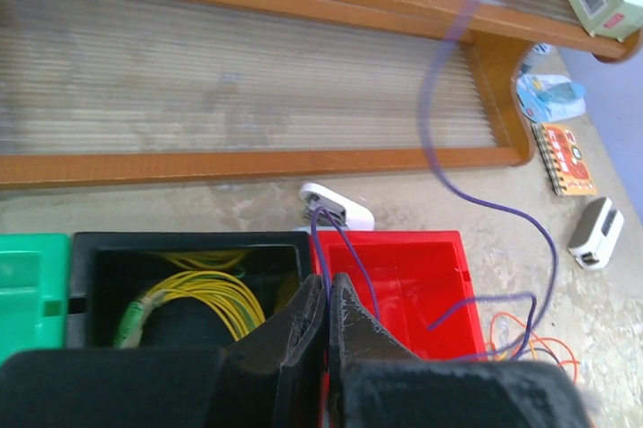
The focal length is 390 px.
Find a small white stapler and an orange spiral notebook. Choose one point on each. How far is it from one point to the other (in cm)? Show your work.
Small white stapler: at (601, 222), depth ≈ 46.2 cm
Orange spiral notebook: at (558, 149), depth ≈ 50.5 cm
Offset in the image plane ≈ 10.1 cm
Depth offset = 50.5 - 46.2 = 4.3 cm
Total distance = sqrt(offset in the image plane^2 + depth offset^2) = sqrt(10.1^2 + 4.3^2) = 11.0 cm
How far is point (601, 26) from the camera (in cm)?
31.1
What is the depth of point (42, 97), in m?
0.265
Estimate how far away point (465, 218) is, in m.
0.406
